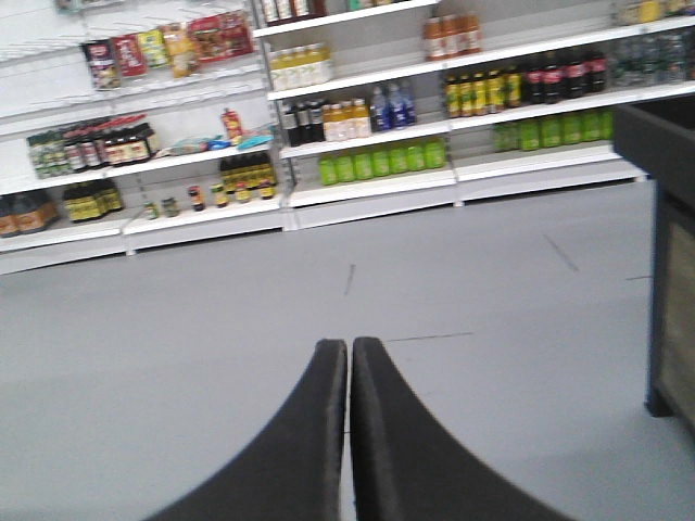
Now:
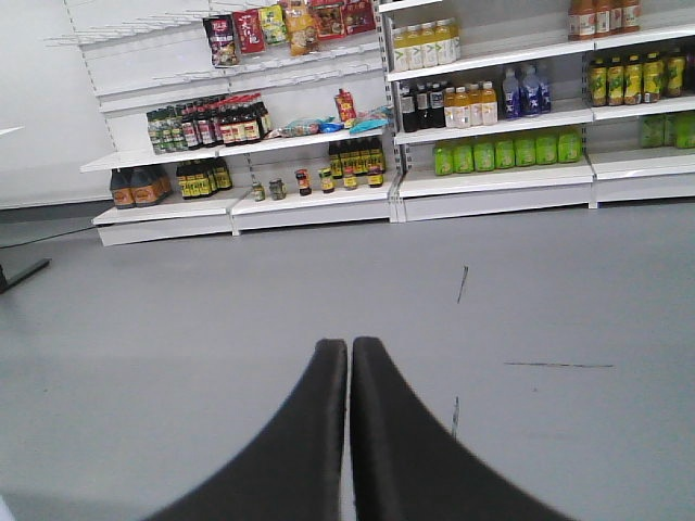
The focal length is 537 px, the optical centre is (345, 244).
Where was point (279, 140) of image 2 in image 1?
[168, 159]
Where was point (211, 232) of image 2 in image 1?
[104, 254]
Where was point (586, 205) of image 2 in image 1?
[452, 204]
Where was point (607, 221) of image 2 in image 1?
[469, 217]
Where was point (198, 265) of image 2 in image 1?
[92, 287]
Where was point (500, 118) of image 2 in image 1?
[373, 131]
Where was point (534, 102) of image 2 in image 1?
[401, 116]
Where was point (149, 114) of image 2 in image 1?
[29, 139]
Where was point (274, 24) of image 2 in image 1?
[154, 48]
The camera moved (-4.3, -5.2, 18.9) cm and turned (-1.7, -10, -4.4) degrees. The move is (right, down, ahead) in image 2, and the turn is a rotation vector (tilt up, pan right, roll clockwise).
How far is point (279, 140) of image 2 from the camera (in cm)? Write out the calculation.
Same point in image 1: (168, 159)
Lens distortion: small
With the camera's turn undone = (168, 159) rotated by (1.7, 10, 4.4) degrees = (274, 137)
Disparity in x = 274 - 279 = -5 px, too small to triangulate
Depth ~ 278.3 cm
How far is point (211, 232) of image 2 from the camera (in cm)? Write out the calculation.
Same point in image 1: (104, 254)
Lens distortion: small
With the camera's turn undone = (104, 254) rotated by (1.7, 10, 4.4) degrees = (210, 224)
Disparity in y = 224 - 232 = -8 px, too small to triangulate
Depth ~ 303.2 cm
